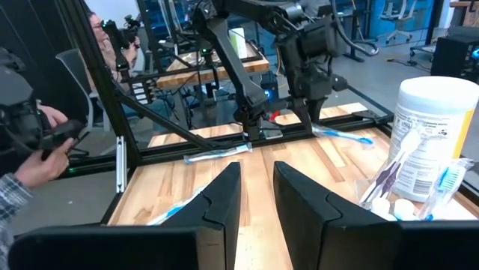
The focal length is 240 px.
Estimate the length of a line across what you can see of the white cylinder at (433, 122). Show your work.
Physical size ≈ 22.7 cm
Endpoints: (418, 201), (442, 77)
Size in pixels = √((442 − 418)² + (201 − 77)²) = 126 px
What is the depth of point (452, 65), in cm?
279.0
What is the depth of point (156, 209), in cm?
55.1
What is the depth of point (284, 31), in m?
0.484
